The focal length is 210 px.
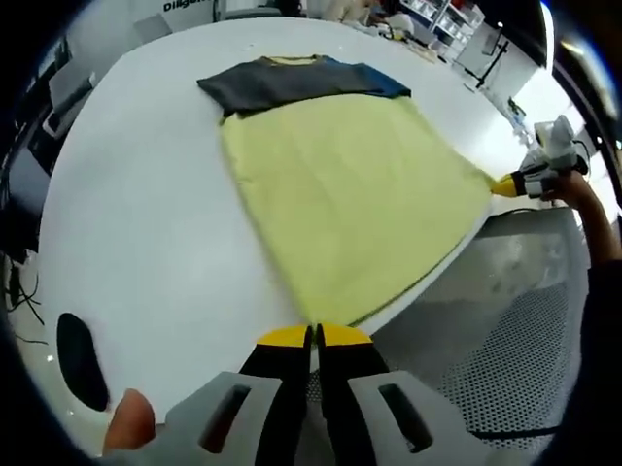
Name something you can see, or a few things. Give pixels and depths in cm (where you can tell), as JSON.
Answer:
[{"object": "white table", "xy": [126, 243]}, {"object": "yellow T-shirt", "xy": [355, 199], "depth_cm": 19.7}]

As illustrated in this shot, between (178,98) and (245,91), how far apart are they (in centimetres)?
11.6

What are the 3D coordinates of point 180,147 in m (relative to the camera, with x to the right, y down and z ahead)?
(-0.150, -0.095, 0.179)

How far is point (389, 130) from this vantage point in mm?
260

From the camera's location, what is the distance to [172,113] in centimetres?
19.6

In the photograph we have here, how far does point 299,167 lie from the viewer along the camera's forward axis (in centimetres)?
19.7

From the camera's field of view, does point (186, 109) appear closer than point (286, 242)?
No

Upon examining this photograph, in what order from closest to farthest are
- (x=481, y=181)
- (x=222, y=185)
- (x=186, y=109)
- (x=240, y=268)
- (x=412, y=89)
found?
(x=240, y=268), (x=222, y=185), (x=186, y=109), (x=481, y=181), (x=412, y=89)

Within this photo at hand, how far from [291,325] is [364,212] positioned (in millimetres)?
122

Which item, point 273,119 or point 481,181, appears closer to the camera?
point 273,119

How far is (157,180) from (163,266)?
0.301 ft

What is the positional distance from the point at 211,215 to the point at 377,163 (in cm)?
18.6

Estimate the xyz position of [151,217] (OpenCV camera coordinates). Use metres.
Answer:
(-0.151, -0.014, 0.145)

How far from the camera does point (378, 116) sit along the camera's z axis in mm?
270

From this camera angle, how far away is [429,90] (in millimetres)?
420

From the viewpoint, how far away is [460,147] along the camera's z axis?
31.5 cm

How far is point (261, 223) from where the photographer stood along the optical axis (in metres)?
0.168

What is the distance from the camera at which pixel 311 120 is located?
0.229 meters
